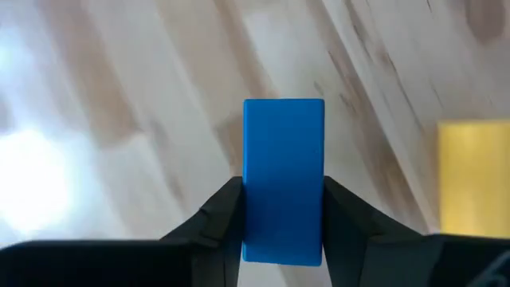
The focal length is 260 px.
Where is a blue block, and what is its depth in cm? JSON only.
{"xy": [284, 122], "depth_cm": 9.2}
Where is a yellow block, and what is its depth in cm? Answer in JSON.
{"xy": [473, 142], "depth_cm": 10.7}
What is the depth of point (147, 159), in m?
0.165
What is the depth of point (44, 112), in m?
0.176
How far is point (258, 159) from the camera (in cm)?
9.3
